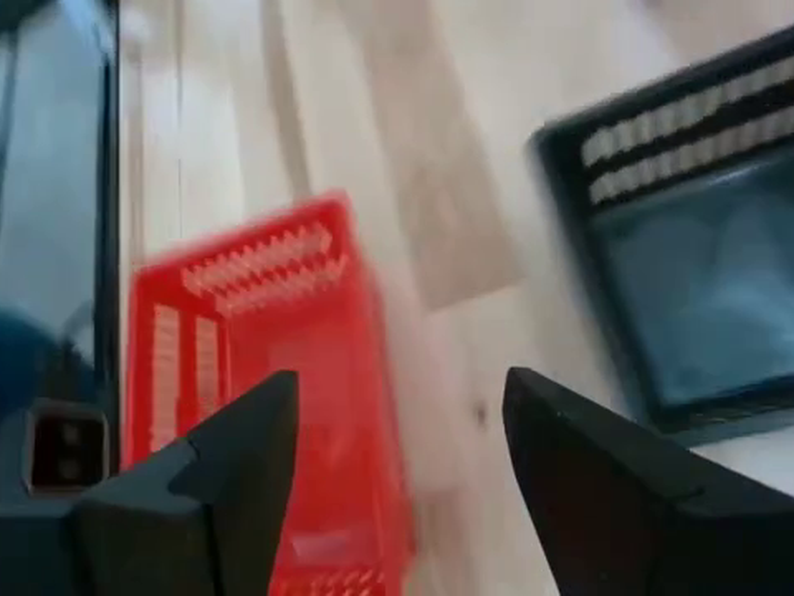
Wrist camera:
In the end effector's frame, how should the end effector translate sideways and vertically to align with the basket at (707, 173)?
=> 0.131m right and 0.030m up
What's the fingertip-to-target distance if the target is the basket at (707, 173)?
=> 0.180m
